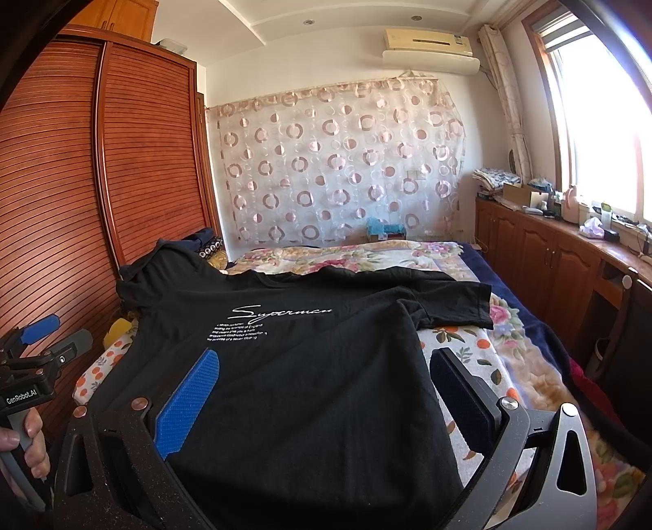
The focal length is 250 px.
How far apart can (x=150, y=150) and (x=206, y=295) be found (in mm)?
885

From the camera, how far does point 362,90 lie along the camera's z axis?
1.650 meters

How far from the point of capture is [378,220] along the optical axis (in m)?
2.079

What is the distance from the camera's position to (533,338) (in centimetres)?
58.3

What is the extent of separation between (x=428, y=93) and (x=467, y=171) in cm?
74.5

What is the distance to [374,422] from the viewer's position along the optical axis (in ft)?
0.723

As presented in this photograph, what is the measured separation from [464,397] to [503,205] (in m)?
1.913

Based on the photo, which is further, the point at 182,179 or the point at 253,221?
the point at 253,221

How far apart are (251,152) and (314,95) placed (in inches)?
29.58

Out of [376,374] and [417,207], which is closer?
[376,374]

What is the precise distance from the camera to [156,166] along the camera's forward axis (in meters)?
0.895

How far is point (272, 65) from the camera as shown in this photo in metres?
1.634

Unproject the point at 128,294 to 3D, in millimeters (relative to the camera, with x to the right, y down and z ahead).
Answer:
(-384, 35, 387)

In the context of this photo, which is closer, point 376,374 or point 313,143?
point 376,374

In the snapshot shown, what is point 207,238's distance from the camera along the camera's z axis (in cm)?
57.4

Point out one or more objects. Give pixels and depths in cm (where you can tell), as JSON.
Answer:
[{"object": "wooden cabinet", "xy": [547, 251]}, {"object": "floral quilt", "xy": [346, 257], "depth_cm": 138.8}]

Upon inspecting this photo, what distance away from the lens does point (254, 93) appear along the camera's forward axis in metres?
1.760

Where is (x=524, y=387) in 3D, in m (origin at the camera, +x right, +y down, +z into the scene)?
(0.497, 0.277, 0.434)
